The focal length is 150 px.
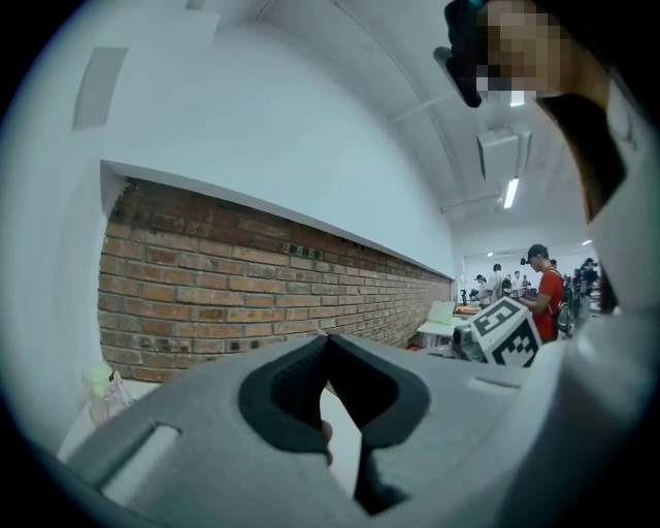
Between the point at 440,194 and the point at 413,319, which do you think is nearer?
the point at 413,319

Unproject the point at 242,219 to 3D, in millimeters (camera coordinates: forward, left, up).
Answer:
(558, 346, 166)

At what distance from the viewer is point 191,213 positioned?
1.408 feet

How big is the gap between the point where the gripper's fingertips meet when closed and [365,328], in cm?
100.6

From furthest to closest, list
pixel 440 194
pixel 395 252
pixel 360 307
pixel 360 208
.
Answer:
pixel 440 194 → pixel 395 252 → pixel 360 307 → pixel 360 208

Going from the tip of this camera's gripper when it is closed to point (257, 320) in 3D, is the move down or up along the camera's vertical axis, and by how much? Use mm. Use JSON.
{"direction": "down", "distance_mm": 181}

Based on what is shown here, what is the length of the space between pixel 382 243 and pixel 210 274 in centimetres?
90.6

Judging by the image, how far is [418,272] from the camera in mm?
1812

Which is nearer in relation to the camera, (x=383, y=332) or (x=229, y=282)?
(x=229, y=282)

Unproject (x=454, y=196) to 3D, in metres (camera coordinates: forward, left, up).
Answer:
(2.788, -2.749, 1.440)

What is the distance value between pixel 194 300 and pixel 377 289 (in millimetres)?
1090

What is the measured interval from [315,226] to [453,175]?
123.54 inches

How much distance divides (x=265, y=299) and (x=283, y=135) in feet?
2.24

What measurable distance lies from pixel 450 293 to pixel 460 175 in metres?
3.04

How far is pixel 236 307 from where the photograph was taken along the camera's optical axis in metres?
0.52

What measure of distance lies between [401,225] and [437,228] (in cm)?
175.3

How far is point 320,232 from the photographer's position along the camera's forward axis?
32.03 inches

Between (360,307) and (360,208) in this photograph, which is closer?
(360,208)

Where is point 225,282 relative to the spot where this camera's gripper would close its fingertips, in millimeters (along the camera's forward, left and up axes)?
(391, 389, -23)

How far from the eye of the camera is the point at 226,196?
17.44 inches

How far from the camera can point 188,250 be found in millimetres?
422

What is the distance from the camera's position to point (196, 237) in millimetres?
441

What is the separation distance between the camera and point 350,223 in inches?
29.95

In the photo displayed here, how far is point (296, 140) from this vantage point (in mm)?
573

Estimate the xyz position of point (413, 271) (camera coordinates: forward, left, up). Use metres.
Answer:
(1.680, -0.954, -0.124)

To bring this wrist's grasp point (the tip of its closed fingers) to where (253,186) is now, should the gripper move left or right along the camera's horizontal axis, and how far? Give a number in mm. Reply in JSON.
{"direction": "left", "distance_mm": 261}

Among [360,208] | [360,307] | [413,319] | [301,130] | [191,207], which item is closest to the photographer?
[191,207]
